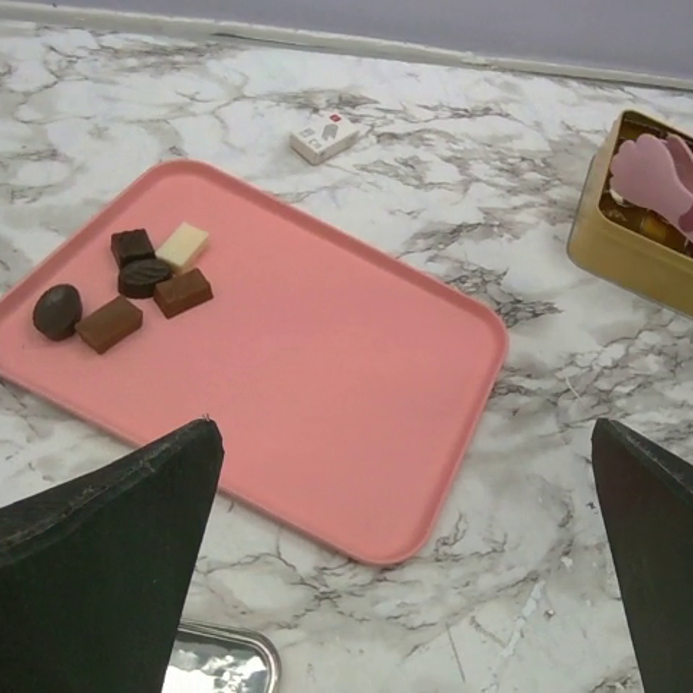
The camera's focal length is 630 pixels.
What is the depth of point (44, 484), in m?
0.352
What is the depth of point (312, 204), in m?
0.517
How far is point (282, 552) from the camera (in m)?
0.367
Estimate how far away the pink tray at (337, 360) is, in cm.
43.0
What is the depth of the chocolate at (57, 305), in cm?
38.9
